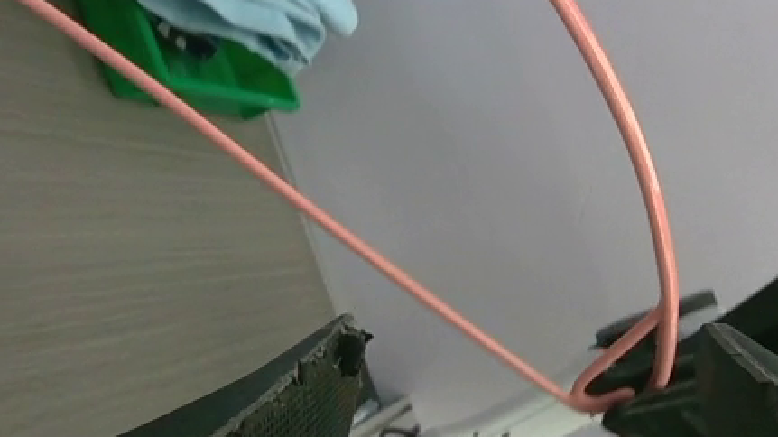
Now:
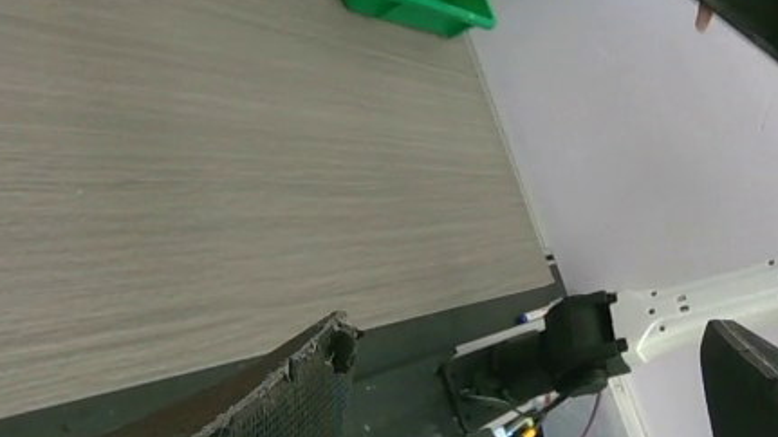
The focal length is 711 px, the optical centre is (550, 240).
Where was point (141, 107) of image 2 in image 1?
out of view
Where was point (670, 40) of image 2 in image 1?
[487, 130]
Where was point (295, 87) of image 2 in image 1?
[38, 205]
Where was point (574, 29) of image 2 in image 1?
[387, 110]
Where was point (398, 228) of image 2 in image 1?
[174, 362]
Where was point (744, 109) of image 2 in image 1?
[561, 204]
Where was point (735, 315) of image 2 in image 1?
out of view
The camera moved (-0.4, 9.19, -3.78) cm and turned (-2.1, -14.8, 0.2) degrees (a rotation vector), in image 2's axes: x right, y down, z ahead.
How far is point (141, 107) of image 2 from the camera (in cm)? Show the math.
Same point in image 1: out of view, so can't triangulate
Depth ≈ 48.2 cm
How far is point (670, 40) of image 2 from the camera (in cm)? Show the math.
Same point in image 1: (487, 130)
Lens distortion: small
Corrected for the turn = (487, 130) rotated by (2.1, 14.8, -0.2) degrees = (672, 102)
Disparity in y = 102 - 40 = 62 px
Pixels from centre = 102 - 240 = -138 px
Depth = (focal length × move down - pixels from centre × move ahead) / disparity = (711 × 9.19 - (-138) × (-3.78)) / 62 = (6534.09 - 521.64) / 62 = 6012.45 / 62 = 97.0 cm
